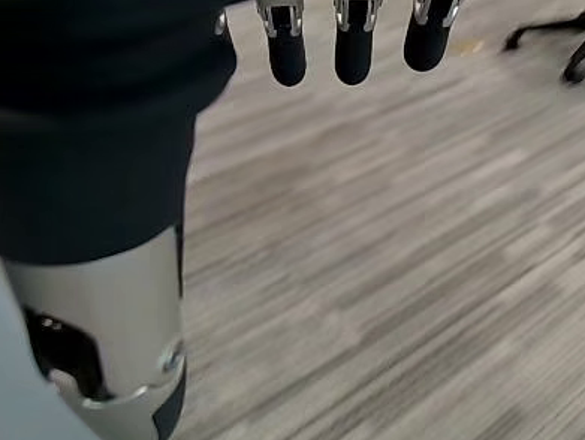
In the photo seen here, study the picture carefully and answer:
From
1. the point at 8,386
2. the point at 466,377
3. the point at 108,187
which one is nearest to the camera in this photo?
the point at 108,187

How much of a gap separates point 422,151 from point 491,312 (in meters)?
0.423

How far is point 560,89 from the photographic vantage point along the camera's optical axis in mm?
1179

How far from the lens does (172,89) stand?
0.202 ft

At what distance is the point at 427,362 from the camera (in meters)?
0.691

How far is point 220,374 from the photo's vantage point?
70.7 cm

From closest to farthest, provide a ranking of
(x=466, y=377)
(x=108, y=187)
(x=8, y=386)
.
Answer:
(x=108, y=187) < (x=8, y=386) < (x=466, y=377)

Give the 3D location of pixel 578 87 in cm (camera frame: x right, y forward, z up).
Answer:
(73.7, 117.8, 34.2)

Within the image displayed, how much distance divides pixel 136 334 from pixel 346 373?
0.660 m

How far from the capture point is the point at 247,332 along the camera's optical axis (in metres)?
0.758

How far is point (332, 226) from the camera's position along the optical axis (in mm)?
910

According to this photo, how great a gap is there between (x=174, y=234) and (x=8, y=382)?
23.0 cm

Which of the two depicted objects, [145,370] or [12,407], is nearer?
[145,370]

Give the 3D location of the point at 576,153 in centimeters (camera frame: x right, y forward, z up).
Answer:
(61.2, 99.2, 14.4)

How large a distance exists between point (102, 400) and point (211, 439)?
621 mm

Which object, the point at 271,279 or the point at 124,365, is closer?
the point at 124,365

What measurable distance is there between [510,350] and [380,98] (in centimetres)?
75.7

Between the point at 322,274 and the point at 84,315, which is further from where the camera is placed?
the point at 322,274

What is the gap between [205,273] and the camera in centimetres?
85.7

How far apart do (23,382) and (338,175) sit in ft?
2.670

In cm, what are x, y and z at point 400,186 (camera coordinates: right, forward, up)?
(22.4, 96.8, 7.0)

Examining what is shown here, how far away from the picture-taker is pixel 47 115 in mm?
56

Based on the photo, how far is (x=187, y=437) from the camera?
643 mm
